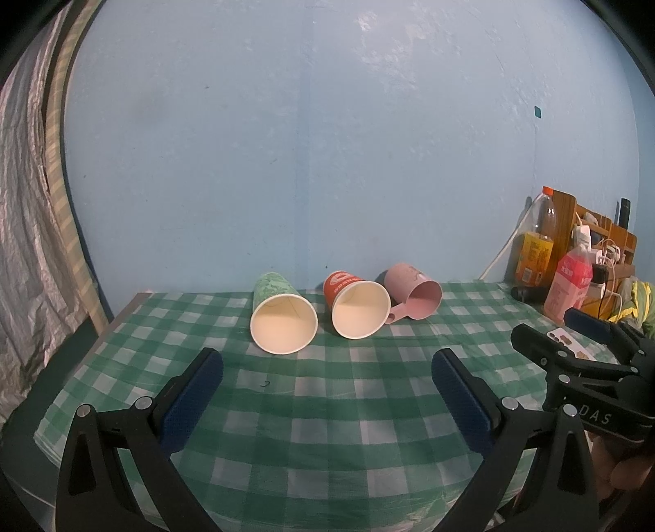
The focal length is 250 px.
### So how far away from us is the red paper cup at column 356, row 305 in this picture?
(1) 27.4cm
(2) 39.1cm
2

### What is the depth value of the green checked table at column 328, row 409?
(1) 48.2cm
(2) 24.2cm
2

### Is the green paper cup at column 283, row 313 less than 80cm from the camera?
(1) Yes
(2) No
1

